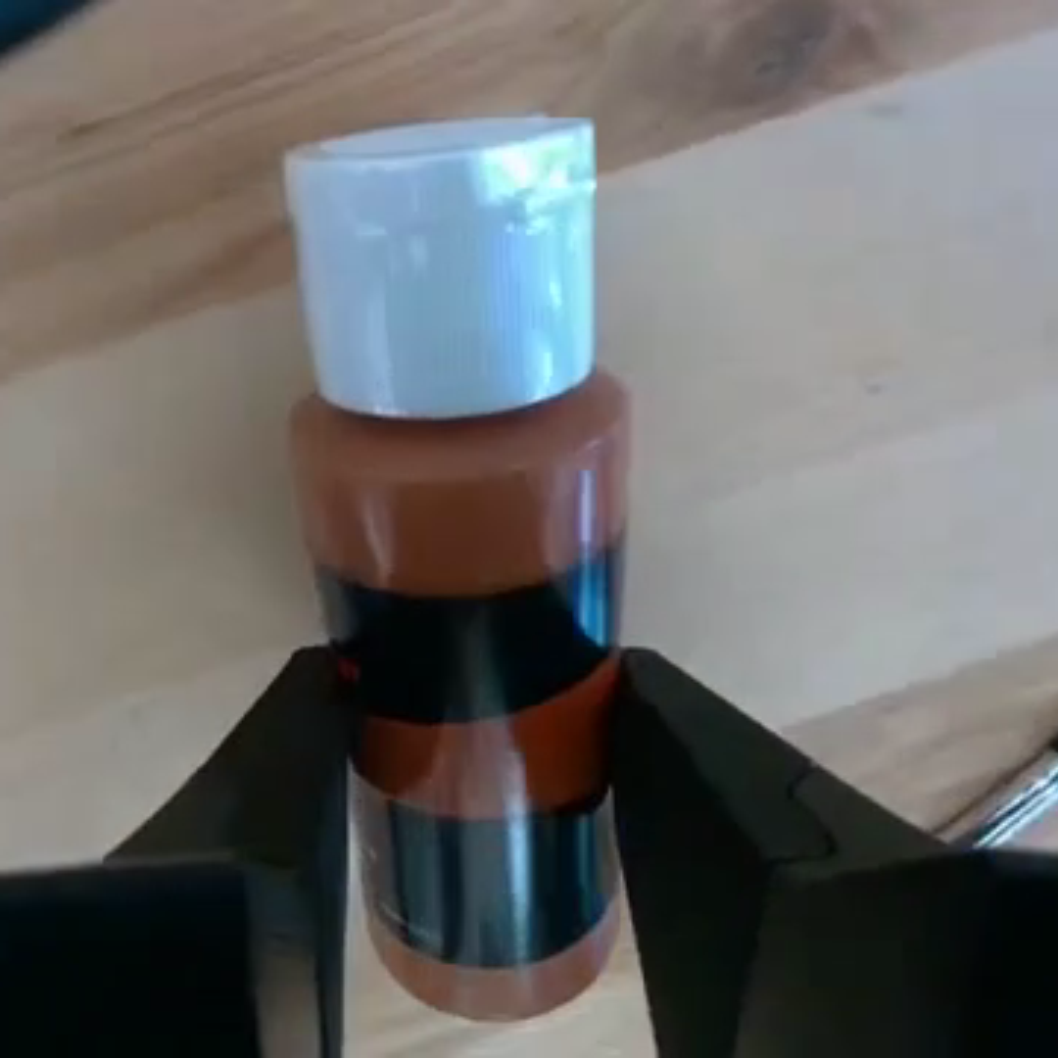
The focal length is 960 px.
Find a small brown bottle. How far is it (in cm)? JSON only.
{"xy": [459, 430], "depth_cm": 8.5}
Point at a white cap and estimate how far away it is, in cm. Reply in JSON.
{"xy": [439, 207], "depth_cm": 7.7}
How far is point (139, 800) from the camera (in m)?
0.13
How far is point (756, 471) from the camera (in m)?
0.12
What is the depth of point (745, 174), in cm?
10.5
